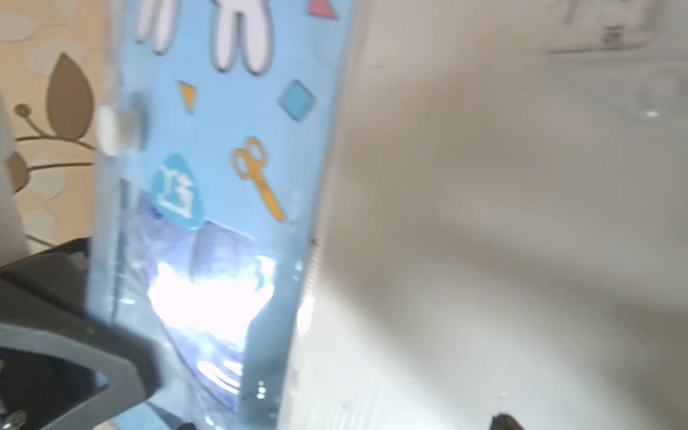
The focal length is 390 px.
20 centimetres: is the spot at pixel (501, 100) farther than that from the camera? nope
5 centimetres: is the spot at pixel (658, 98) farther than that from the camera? yep
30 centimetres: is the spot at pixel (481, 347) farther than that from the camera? nope
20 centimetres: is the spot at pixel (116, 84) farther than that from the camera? nope
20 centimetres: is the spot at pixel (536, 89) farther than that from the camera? nope
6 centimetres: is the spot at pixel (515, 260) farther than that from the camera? yep
